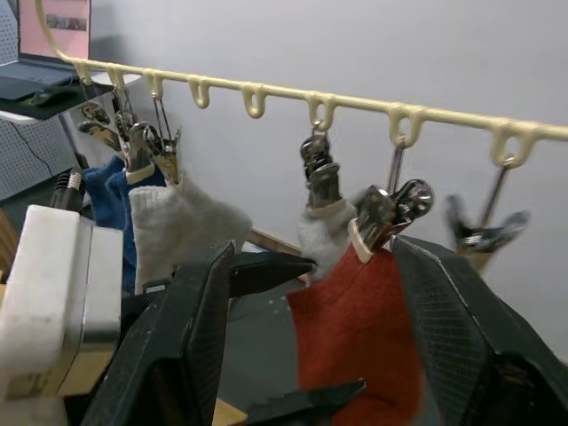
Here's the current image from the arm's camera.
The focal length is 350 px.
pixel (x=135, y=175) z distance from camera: 220mm
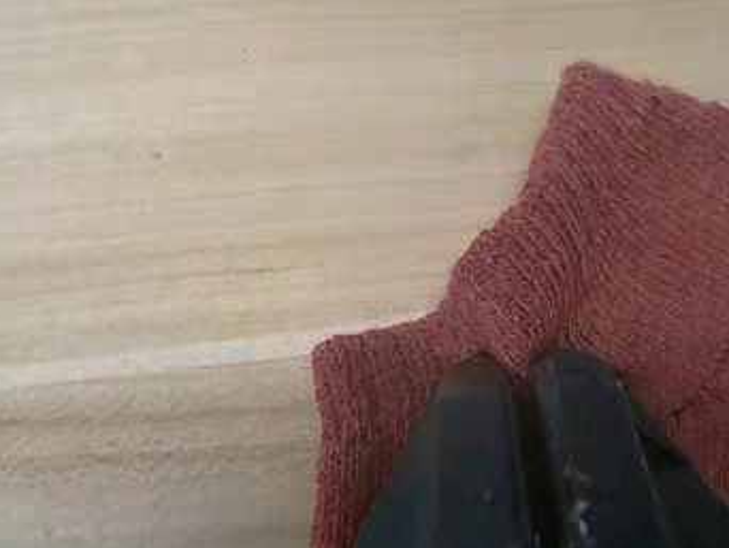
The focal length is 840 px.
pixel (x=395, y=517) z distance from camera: 72mm
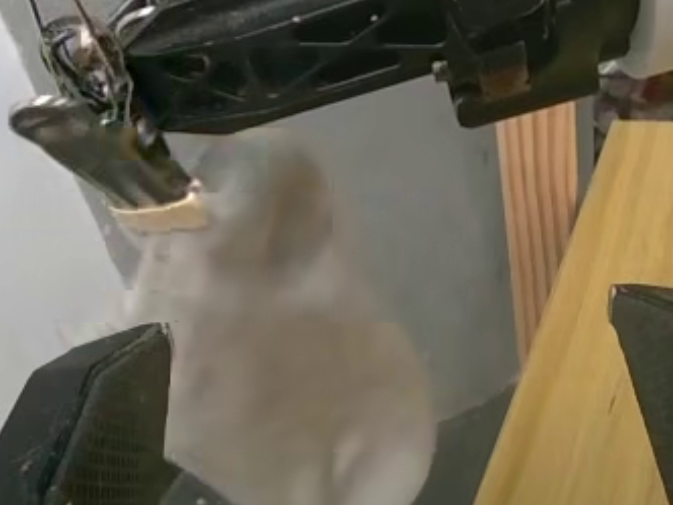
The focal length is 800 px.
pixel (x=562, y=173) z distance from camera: 579mm
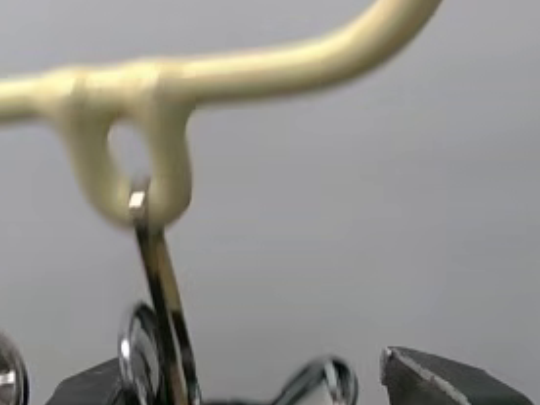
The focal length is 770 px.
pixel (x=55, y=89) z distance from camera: 111mm
